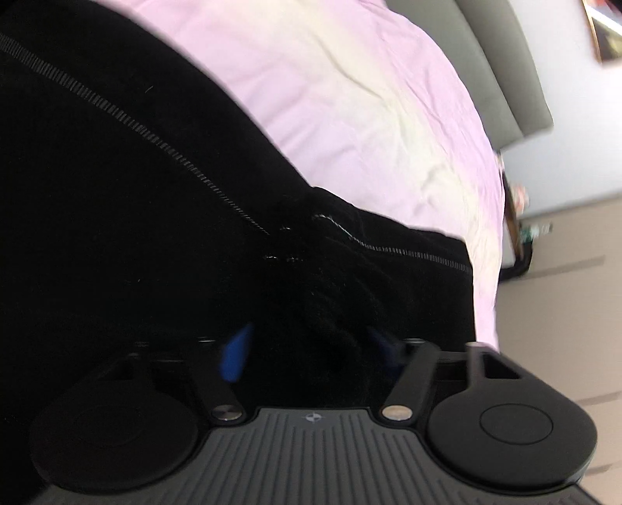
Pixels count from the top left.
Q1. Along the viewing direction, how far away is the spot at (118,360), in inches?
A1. ~3.1 inches

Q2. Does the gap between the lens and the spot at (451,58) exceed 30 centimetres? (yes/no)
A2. Yes

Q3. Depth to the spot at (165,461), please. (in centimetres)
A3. ~4.3 centimetres

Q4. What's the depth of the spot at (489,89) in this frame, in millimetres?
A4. ~829 millimetres

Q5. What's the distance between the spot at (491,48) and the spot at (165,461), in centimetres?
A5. ~125.9 centimetres

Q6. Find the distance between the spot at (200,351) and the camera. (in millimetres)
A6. ~91 millimetres

